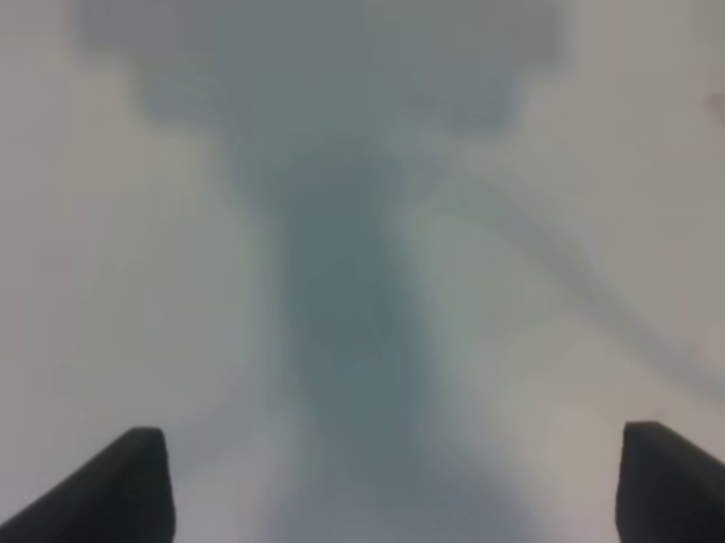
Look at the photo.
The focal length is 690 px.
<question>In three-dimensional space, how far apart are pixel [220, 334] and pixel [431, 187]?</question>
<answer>110 mm</answer>
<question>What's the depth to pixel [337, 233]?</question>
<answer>287 mm</answer>
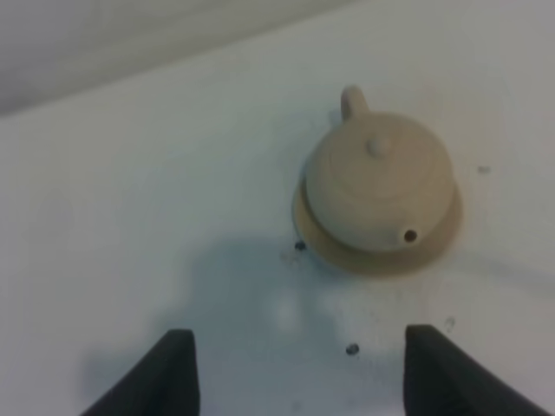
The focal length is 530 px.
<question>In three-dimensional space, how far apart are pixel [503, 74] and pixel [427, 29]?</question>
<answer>76 mm</answer>
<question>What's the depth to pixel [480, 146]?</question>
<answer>374 mm</answer>
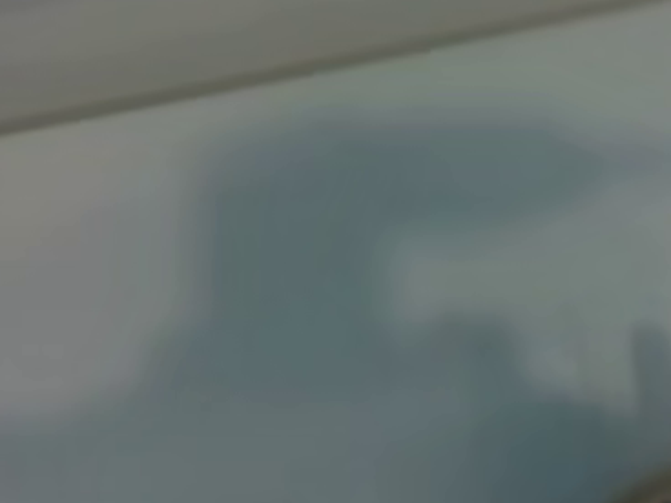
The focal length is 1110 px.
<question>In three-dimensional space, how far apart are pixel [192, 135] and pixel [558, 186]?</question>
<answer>119 mm</answer>
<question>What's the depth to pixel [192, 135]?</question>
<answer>365 mm</answer>
